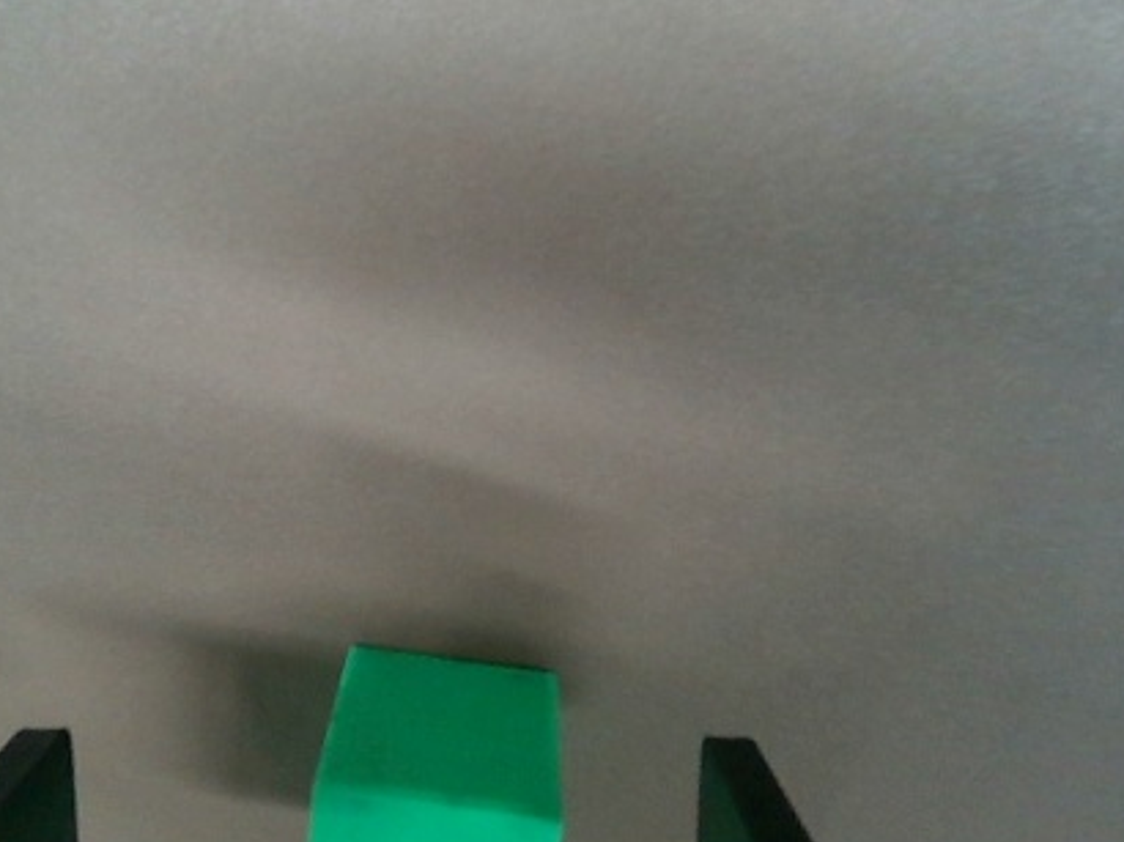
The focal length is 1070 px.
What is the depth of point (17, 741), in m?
0.143
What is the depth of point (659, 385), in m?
0.151
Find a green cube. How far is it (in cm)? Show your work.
Pixel: (426, 821)
Opposite edges: (310, 803), (560, 840)
Apparent size = sqrt((560 - 310)^2 + (840 - 803)^2) = 253 px
Actual size ≈ 3.3 cm
Depth = focal length * actual size / apparent size = 1070 * 3.3 / 253 = 14.0 cm
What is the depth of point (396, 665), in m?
0.168
